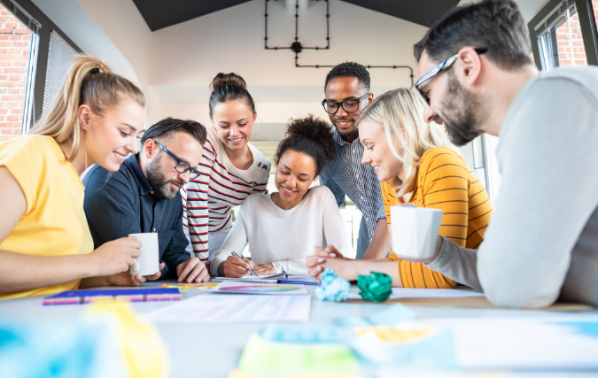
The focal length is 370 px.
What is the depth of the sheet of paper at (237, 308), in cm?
63.6
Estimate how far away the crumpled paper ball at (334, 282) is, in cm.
75.6
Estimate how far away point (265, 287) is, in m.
0.939
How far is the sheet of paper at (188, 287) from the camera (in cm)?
104.9
